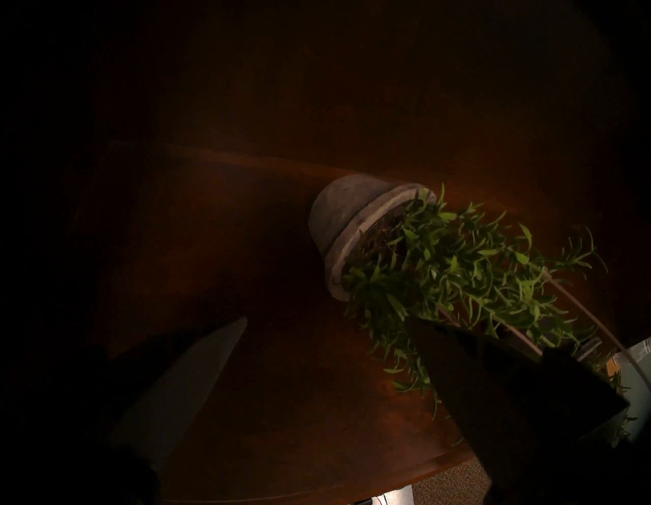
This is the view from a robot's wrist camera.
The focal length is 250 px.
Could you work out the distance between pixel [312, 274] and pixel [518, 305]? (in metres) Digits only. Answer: 0.142
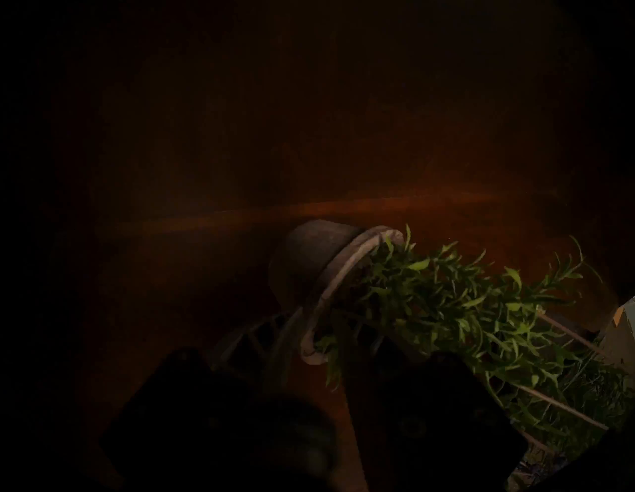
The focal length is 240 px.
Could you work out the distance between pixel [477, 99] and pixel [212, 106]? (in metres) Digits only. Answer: 0.240
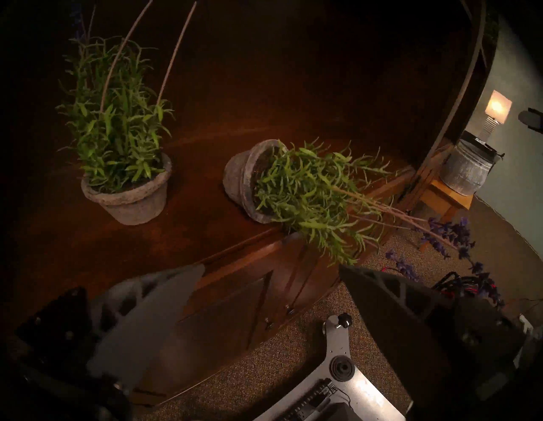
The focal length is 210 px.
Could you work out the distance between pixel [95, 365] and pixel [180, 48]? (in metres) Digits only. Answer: 0.414
